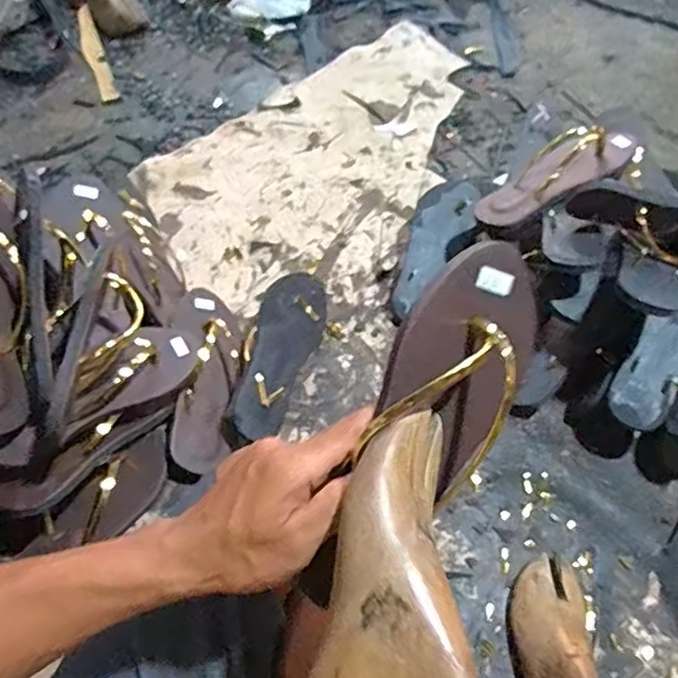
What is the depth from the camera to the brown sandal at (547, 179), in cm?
77.1
